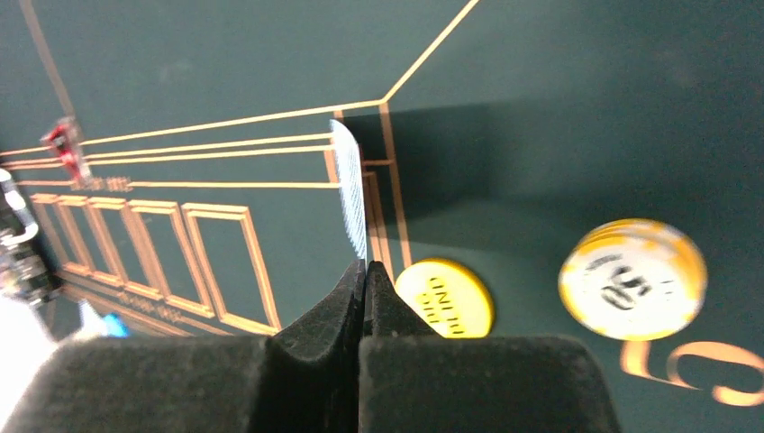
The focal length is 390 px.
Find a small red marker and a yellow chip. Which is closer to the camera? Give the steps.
Small red marker: at (63, 144), depth: about 39.3 cm
Yellow chip: at (633, 278), depth: about 13.3 cm
Comparison: 13.3 < 39.3
Answer: yellow chip
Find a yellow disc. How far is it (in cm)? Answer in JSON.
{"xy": [446, 299], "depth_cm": 19.2}
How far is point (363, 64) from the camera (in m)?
0.18
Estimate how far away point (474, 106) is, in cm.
15.8
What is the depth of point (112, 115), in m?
0.32
